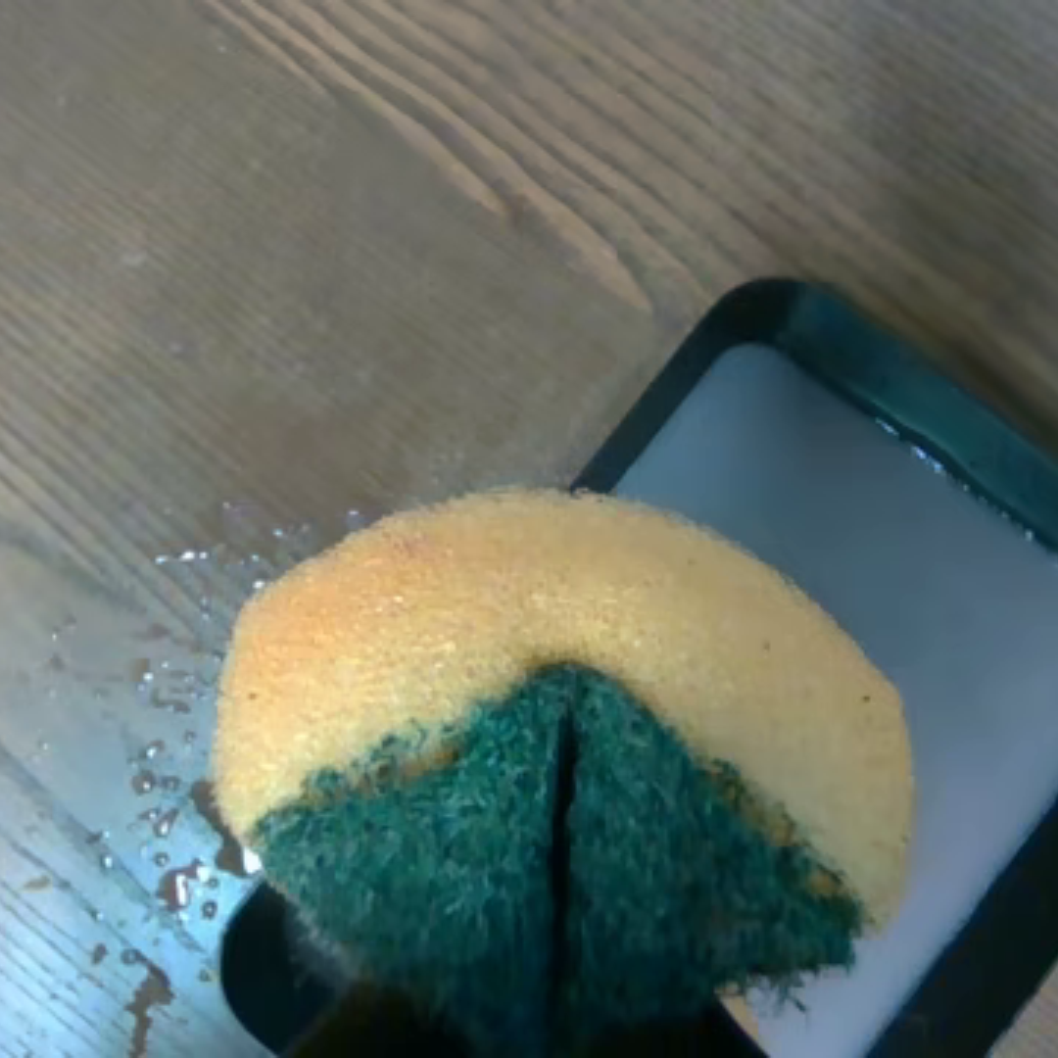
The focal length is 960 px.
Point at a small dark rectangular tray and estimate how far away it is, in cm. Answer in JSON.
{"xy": [780, 312], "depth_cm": 29.9}
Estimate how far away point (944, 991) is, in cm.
28.4
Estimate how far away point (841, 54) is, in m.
0.33
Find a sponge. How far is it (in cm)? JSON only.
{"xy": [565, 789], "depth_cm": 7.1}
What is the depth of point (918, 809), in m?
0.30
